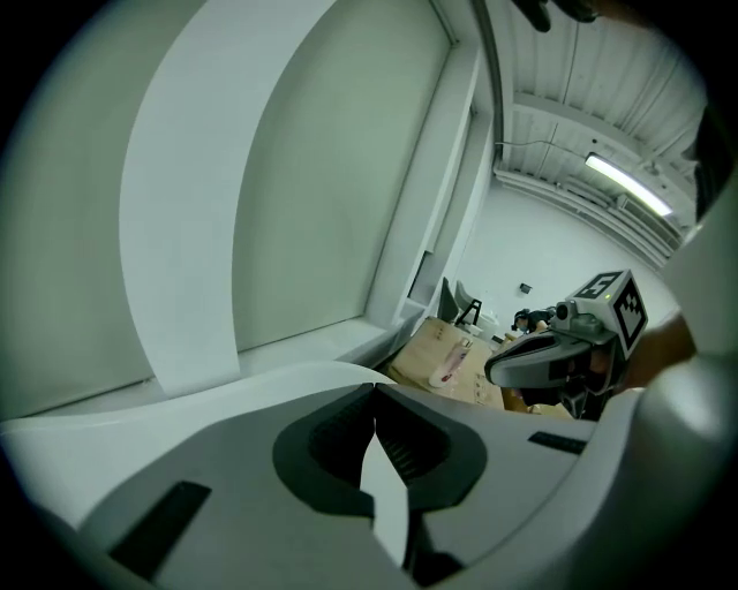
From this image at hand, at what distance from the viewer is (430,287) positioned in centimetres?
176.3

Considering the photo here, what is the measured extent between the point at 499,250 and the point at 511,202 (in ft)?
2.856

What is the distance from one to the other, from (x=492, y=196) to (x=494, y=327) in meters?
2.208

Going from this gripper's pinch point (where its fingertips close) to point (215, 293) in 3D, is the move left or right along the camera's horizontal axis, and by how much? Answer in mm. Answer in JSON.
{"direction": "left", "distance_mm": 315}

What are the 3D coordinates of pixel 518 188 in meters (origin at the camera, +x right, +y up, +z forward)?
(2.425, 1.797, 2.090)

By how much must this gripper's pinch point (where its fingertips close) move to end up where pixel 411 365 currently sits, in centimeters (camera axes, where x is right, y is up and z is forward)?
(14.4, -21.1, 52.4)

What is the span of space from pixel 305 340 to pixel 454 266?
204.3 cm

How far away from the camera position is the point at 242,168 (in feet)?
0.726

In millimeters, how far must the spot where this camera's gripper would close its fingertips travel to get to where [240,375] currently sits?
491

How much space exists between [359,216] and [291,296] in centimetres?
45.2

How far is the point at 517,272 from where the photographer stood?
239.0cm

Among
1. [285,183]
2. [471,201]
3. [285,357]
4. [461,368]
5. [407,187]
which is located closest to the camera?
[285,183]

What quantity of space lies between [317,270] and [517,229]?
3.231 metres

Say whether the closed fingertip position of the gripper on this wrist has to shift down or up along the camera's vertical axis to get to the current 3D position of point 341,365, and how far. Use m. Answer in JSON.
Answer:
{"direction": "down", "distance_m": 0.188}

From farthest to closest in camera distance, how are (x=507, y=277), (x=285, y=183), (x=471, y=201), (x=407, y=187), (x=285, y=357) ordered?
(x=507, y=277) > (x=471, y=201) > (x=407, y=187) > (x=285, y=357) > (x=285, y=183)

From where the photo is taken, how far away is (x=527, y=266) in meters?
2.285

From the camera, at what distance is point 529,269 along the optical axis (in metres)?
2.268

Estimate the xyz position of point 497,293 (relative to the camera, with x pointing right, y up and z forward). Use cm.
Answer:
(215.3, 6.4, 260.2)

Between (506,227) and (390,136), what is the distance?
2.815m

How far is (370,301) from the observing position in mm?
1100

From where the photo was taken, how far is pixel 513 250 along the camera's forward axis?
93.31 inches

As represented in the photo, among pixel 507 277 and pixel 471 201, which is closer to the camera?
pixel 471 201

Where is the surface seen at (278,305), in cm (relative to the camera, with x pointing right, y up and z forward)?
(-34.8, -3.4, 61.0)

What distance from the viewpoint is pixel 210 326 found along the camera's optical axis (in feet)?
0.946

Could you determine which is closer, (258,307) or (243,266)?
(243,266)

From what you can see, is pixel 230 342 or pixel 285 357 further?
pixel 285 357

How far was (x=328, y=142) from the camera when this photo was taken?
45.7 centimetres
